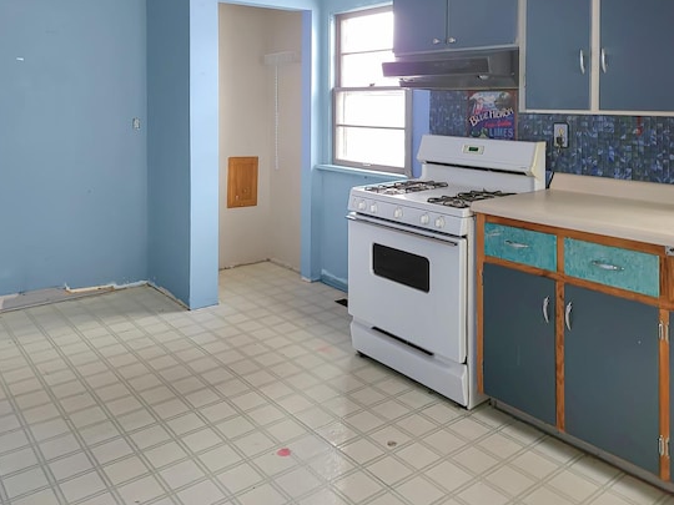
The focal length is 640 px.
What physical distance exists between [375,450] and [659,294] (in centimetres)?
124

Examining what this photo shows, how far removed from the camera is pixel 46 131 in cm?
443

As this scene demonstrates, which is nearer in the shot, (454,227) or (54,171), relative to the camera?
(454,227)

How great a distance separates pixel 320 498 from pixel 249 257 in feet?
11.7

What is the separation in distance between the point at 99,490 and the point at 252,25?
13.5ft

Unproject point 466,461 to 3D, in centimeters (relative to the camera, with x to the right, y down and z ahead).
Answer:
(51, 83, 254)

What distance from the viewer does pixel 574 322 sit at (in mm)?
2495

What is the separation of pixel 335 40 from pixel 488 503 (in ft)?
11.6

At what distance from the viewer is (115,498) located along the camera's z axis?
232 centimetres

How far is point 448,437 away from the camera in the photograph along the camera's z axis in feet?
8.98

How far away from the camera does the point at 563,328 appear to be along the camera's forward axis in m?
2.54

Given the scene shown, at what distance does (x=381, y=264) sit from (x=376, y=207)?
300 mm

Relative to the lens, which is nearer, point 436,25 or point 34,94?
point 436,25

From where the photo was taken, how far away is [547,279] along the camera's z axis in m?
2.59

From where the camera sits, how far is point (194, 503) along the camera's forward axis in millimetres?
2291

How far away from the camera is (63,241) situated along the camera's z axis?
15.1 feet

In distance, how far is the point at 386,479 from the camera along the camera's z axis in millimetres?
2430

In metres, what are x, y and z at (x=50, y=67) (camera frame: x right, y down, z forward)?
(-1.96, -1.26, 4.38)

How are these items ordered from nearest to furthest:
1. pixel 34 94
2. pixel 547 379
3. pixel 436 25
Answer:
pixel 547 379
pixel 436 25
pixel 34 94

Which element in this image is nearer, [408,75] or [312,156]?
[408,75]

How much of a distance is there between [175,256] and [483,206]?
2562 millimetres

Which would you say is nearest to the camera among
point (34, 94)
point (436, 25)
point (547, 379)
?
point (547, 379)

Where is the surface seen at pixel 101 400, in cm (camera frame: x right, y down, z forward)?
(-114, 72, 310)
